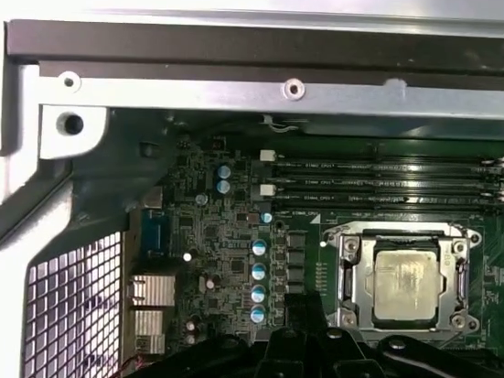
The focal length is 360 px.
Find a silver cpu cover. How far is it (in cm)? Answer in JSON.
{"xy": [402, 271], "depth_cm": 22.3}
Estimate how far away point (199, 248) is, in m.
0.23
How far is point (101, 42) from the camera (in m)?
0.08
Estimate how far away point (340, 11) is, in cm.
25.8
